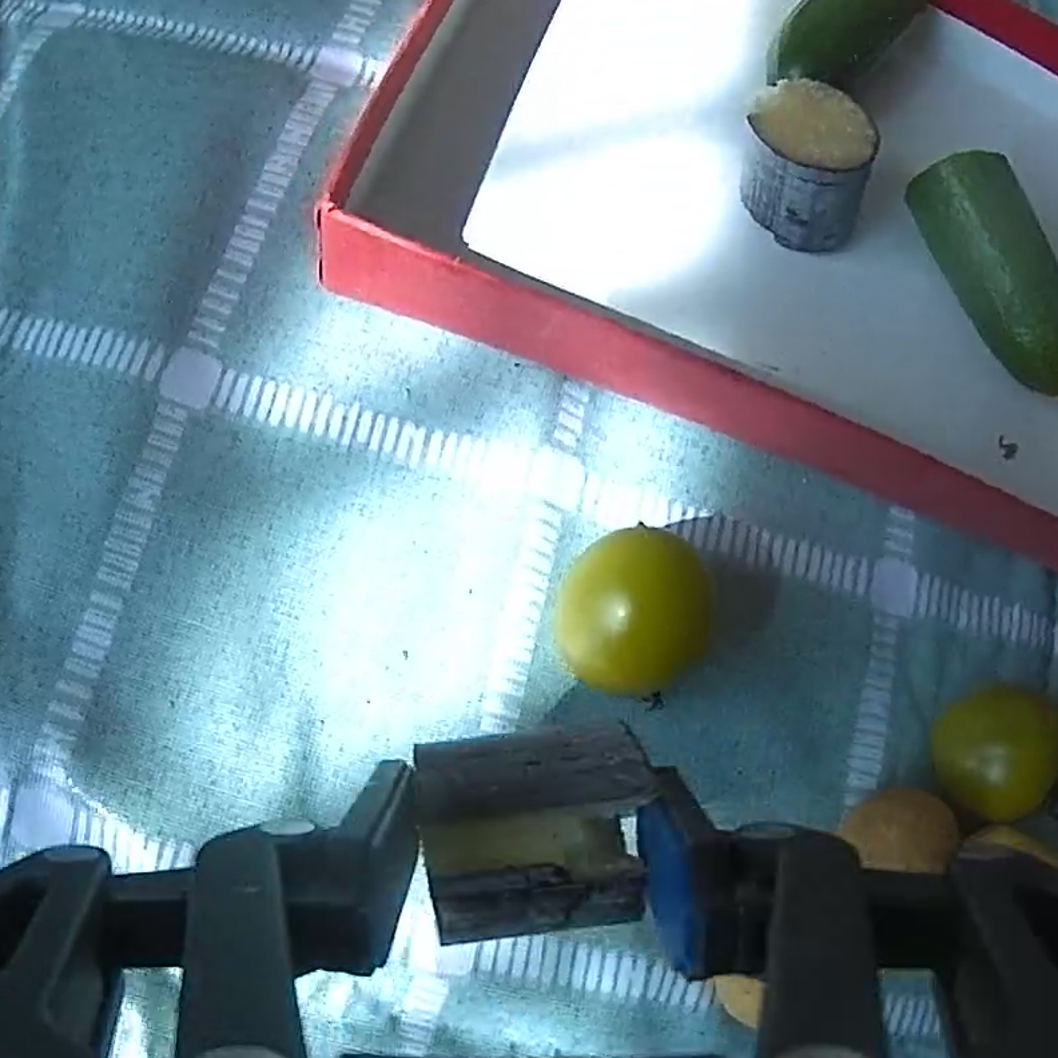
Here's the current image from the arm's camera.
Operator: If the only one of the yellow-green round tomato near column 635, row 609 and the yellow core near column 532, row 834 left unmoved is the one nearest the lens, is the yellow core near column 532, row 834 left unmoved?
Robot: yes
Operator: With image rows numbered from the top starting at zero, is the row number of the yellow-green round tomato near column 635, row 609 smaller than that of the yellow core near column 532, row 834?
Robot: yes
